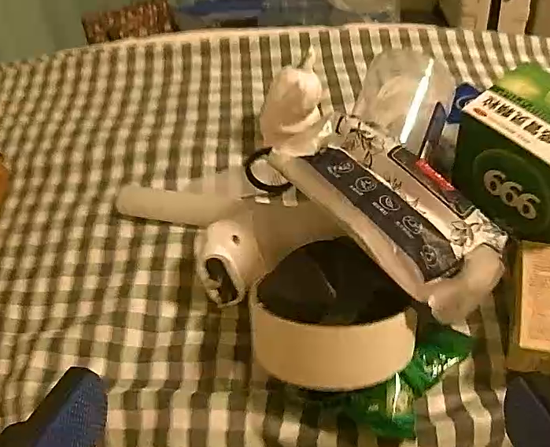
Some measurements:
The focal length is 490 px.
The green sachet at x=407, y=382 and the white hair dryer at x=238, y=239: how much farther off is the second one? 4.9 centimeters
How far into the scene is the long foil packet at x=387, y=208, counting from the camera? 20.6 centimeters
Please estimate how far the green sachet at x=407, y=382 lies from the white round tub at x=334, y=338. 4.7 centimeters
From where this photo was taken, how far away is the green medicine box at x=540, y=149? 20.9 centimeters
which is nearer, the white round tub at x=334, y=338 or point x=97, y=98 The white round tub at x=334, y=338
